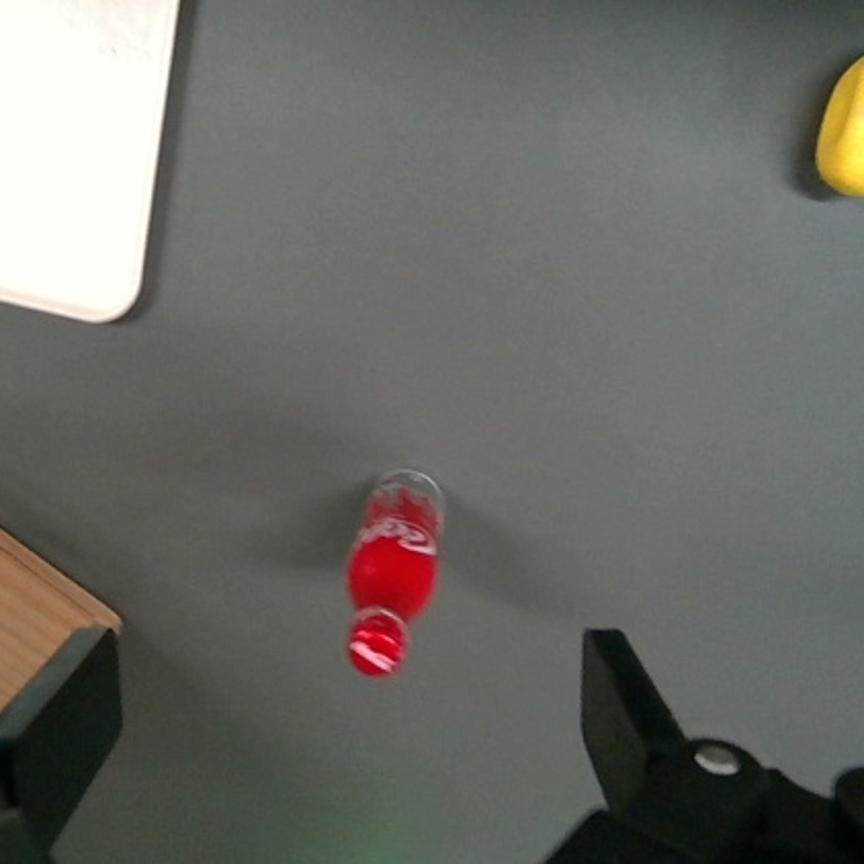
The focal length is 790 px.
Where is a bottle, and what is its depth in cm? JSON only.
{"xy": [392, 559], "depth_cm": 44.6}
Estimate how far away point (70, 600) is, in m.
0.595
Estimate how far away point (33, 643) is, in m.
0.539
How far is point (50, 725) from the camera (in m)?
0.114
